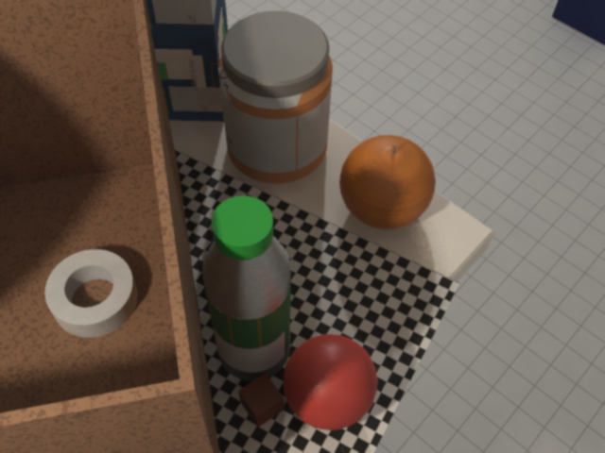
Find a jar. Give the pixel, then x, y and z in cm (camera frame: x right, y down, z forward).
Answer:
[276, 95], at (-1.7, -8.6, 47.5)

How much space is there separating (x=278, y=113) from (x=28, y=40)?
0.161 meters

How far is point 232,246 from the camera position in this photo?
0.348 meters

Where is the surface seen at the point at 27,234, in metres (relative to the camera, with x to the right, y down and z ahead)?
(-0.198, 0.006, 0.521)

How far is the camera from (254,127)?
0.500m

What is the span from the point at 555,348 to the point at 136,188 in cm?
114.2

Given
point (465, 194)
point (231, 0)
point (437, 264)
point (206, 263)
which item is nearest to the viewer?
point (206, 263)

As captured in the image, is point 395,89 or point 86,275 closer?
point 86,275

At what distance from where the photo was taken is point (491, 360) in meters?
1.438

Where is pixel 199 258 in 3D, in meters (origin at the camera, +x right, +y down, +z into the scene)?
(-0.073, 0.023, 0.516)

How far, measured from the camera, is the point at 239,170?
55.5 centimetres

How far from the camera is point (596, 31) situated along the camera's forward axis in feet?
6.355

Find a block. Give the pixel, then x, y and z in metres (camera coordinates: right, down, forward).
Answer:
(262, 400), at (-0.024, 0.106, 0.438)

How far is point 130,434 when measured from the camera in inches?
12.27

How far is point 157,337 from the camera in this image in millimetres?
479

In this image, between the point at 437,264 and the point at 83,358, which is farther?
the point at 437,264

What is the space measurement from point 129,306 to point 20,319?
0.246 ft

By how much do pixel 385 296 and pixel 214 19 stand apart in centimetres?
22.9

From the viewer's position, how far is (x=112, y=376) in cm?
46.3
